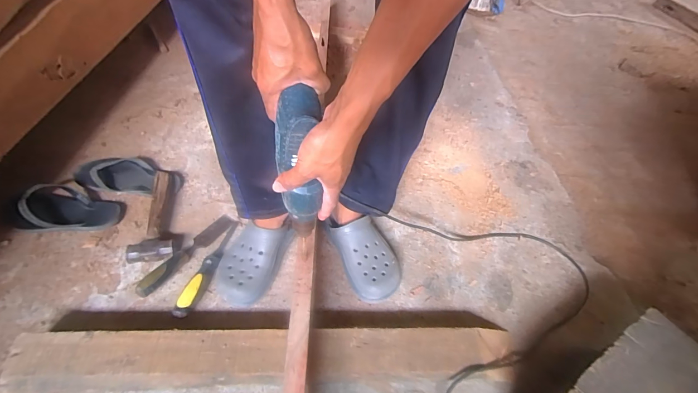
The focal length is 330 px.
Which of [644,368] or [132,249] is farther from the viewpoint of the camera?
[132,249]

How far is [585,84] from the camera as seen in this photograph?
1.511 metres

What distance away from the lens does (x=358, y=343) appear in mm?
589

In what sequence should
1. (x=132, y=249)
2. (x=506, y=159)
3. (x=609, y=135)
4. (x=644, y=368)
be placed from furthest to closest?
(x=609, y=135) → (x=506, y=159) → (x=132, y=249) → (x=644, y=368)

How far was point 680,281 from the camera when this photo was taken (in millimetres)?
877

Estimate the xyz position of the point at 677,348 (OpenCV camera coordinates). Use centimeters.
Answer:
(53.9, 24.9, 55.1)

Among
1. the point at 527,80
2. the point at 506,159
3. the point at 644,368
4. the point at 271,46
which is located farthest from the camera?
the point at 527,80

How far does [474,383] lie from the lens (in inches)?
23.93

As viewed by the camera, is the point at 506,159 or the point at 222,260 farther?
the point at 506,159

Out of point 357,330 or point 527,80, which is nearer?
point 357,330

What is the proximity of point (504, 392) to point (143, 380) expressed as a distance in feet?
2.043

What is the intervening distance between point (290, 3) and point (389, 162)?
0.348 meters

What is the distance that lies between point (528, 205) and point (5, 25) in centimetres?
127.2

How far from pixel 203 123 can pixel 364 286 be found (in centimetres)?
70.9

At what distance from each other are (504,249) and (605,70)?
1365 millimetres

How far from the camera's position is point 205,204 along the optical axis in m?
0.814

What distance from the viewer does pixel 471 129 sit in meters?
1.119

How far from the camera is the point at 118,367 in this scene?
526 mm

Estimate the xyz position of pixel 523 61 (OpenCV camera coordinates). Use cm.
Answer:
(81.5, -63.3, 156.9)

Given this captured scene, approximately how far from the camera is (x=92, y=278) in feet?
2.183

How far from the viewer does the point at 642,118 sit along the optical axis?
1.405 m

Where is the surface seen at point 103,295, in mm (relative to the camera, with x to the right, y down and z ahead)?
(-486, 196, 641)

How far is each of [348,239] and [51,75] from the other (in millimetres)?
795
